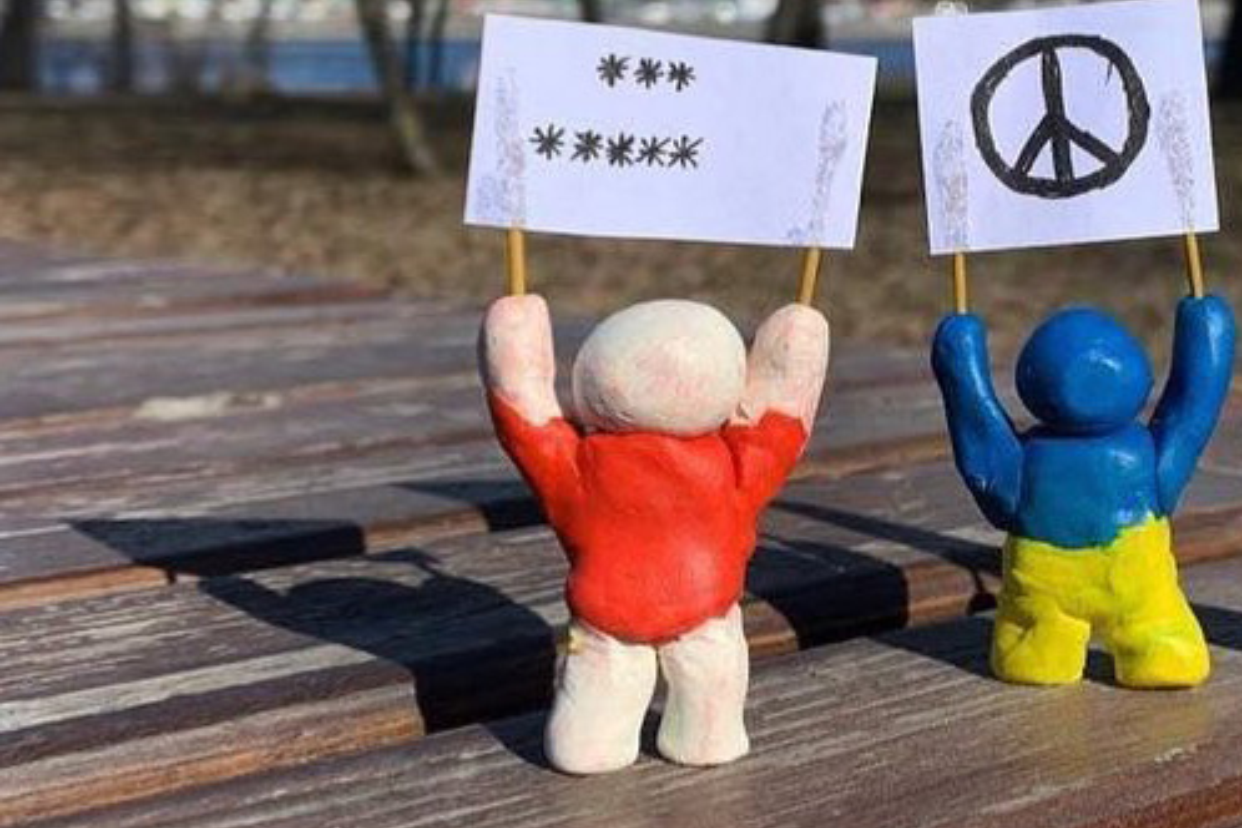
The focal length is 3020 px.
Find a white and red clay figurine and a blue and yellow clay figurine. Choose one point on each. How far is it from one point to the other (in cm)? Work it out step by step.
White and red clay figurine: at (652, 505), depth ≈ 40.2 cm
Blue and yellow clay figurine: at (1088, 485), depth ≈ 43.0 cm
Offset across the image ≈ 6.1 cm
Depth offset = 43.0 - 40.2 = 2.8 cm
Distance = √(offset across the image² + depth offset²) = √(6.1² + 2.8²) = 6.7 cm
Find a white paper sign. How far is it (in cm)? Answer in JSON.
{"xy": [664, 133], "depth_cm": 42.8}
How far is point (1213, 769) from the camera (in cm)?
38.9
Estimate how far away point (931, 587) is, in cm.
48.5
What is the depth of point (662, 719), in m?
0.40
